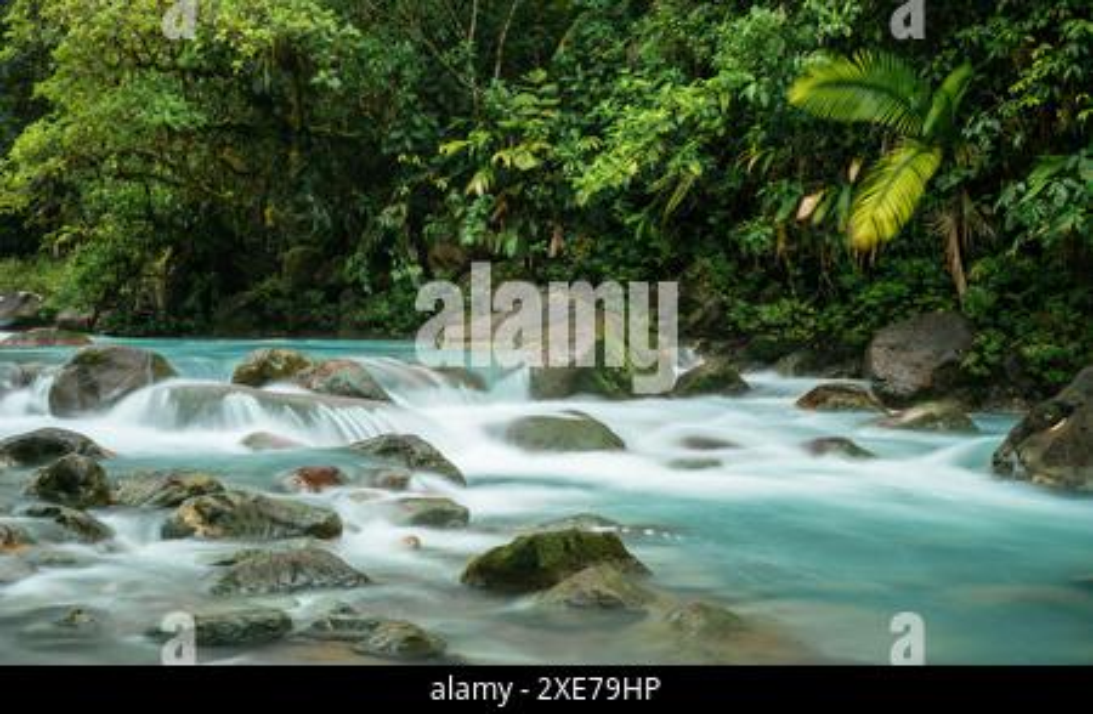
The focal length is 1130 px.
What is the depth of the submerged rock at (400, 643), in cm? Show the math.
Edge pixels: (356, 642), (445, 655)
Physical span ≈ 33.2 cm
Apparent span = √((445 − 356)² + (655 − 642)²) = 90 px
Depth = focal length × physical span ÷ apparent span = 1130 × 33.2 ÷ 90 = 416.8 cm
